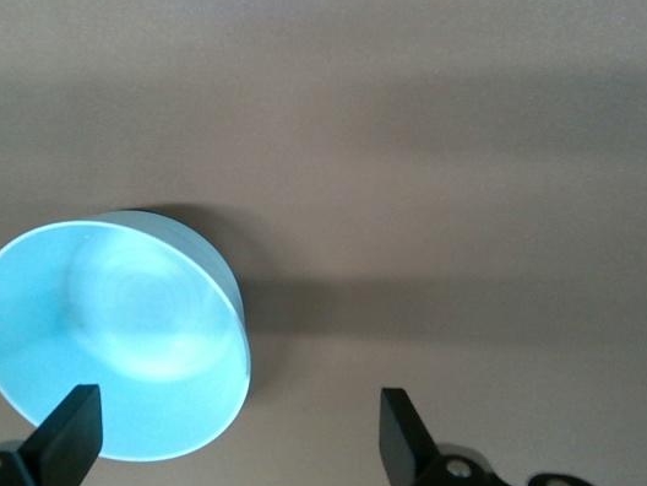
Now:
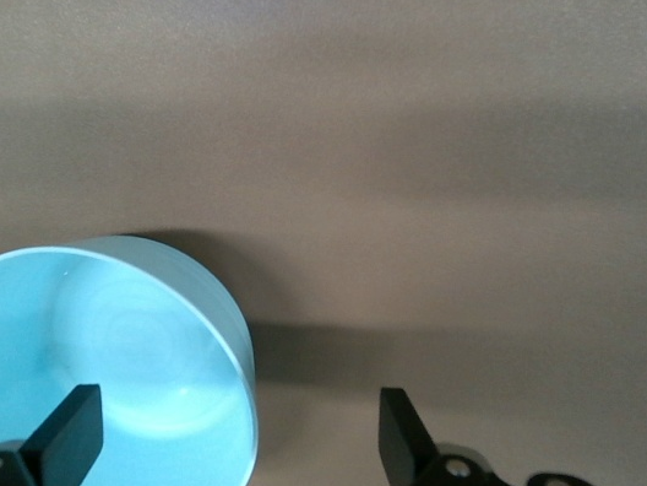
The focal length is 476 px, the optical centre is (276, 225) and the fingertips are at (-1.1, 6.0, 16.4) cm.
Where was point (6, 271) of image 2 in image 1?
[34, 244]
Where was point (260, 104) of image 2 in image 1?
[254, 83]
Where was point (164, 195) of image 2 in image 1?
[167, 170]
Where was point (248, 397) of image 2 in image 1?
[242, 342]
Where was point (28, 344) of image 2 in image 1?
[49, 305]
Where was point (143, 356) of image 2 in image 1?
[148, 312]
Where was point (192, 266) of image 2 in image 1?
[193, 234]
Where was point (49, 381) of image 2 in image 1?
[66, 336]
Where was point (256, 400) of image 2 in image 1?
[249, 345]
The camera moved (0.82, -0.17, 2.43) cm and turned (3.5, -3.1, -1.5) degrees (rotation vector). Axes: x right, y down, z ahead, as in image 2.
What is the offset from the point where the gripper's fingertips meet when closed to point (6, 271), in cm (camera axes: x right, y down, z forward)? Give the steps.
In image 1: (34, 244)
Lens distortion: small
With the camera's turn undone = (34, 244) rotated by (-3.5, 3.1, 1.5) degrees = (64, 266)
Parallax in x = 64 − 6 = 58 px
Pixels from centre = 64 − 276 = -212 px
Depth = (focal length × move right − pixels from centre × move ahead) / parallax = (476 × 0.82 − (-212) × 2.43) / 58 = (390.32 − (-515.16)) / 58 = 905.48 / 58 = 15.6 cm
Right of the camera = (x − centre x) × depth / focal length = (6 − 276) × 15.6 / 476 = -8.8 cm
Down from the camera = (y − centre y) × depth / focal length = (271 − 225) × 15.6 / 476 = 1.5 cm
Offset = (right, down, depth) − fingertips = (-8.8, 1.5, 15.6) − (-1.1, 6.0, 16.4) = (-7.7, -4.5, -0.8) cm
Is that point where the fingertips would close? no
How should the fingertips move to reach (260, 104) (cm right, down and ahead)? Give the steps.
In image 1: (254, 83)
Lens distortion: small
With the camera's turn undone = (254, 83) rotated by (-3.5, 3.1, 1.5) degrees = (283, 114)
Parallax in x = 283 − 260 = 23 px
Pixels from centre = 283 − 276 = 7 px
Depth = (focal length × move right − pixels from centre × move ahead) / parallax = (476 × 0.82 − 7 × 2.43) / 23 = (390.32 − 17.01) / 23 = 373.31 / 23 = 16.2 cm
Right of the camera = (x − centre x) × depth / focal length = (260 − 276) × 16.2 / 476 = -0.5 cm
Down from the camera = (y − centre y) × depth / focal length = (104 − 225) × 16.2 / 476 = -4.1 cm
Offset = (right, down, depth) − fingertips = (-0.5, -4.1, 16.2) − (-1.1, 6.0, 16.4) = (0.6, -10.1, -0.2) cm
Is that point where the fingertips would close? no
